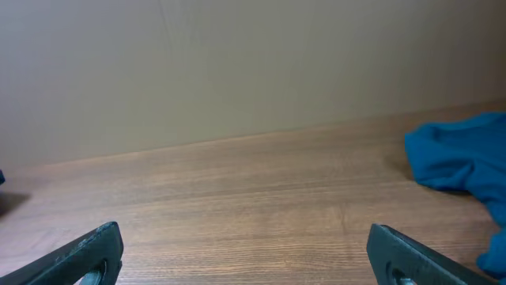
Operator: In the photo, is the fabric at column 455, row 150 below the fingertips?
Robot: No.
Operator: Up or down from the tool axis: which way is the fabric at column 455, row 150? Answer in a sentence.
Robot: To aim directly at the fabric at column 455, row 150, the end effector must shift, in its own frame, down.
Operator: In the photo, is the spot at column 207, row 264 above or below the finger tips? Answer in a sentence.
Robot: The spot at column 207, row 264 appears below the finger tips in the photo.
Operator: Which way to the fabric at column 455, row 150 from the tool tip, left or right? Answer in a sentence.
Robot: The lateral correction needed for the fabric at column 455, row 150 is to the right.
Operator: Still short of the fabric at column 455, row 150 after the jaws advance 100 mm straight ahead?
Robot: Yes
